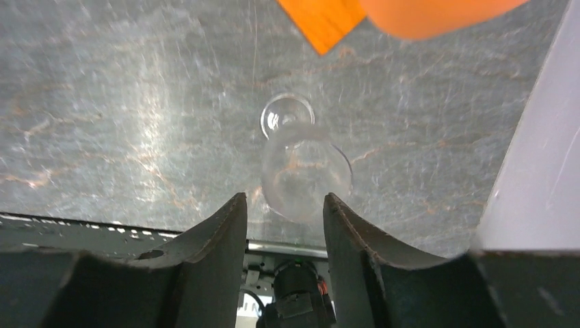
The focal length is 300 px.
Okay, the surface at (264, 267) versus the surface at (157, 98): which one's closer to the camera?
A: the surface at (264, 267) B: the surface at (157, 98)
B
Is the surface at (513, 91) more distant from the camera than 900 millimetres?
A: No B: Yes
A
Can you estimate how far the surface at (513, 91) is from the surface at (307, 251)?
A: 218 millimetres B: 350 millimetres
B
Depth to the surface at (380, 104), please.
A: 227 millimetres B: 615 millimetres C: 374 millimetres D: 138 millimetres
C
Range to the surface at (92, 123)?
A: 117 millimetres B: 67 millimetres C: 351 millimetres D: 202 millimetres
C
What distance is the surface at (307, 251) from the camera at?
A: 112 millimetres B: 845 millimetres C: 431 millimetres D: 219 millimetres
C
